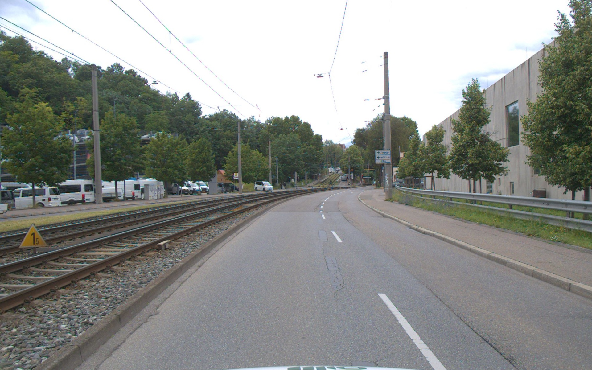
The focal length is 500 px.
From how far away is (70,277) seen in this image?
764cm

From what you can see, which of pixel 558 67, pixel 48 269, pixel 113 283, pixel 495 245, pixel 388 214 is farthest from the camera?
pixel 388 214

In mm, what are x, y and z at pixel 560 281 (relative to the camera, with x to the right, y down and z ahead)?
(4124, 1508, 7902)

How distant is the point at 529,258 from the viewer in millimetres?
9892

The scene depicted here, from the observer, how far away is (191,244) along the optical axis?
1191 centimetres

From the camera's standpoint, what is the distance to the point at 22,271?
892 cm

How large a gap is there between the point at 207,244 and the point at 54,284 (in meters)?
4.13

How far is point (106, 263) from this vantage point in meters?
9.03

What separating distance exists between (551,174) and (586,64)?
3.18 meters

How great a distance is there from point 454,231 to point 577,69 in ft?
18.8

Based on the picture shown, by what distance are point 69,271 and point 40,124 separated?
3119 cm

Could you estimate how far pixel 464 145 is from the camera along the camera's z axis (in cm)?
2598

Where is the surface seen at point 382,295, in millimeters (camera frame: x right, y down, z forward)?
(1137, 1500, 6911)

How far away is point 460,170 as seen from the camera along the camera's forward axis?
26.8 meters

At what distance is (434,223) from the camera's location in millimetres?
18451

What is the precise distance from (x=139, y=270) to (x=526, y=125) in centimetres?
1278

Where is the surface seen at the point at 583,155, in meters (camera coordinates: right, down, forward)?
(7.90, -0.70, 13.92)

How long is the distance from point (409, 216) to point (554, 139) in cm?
813

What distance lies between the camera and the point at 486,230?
15.5 m

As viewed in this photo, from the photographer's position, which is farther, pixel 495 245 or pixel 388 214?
pixel 388 214

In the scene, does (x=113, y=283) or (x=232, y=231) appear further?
(x=232, y=231)

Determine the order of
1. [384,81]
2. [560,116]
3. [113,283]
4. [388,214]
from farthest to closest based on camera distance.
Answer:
[384,81] → [388,214] → [560,116] → [113,283]

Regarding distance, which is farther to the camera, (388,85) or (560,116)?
(388,85)
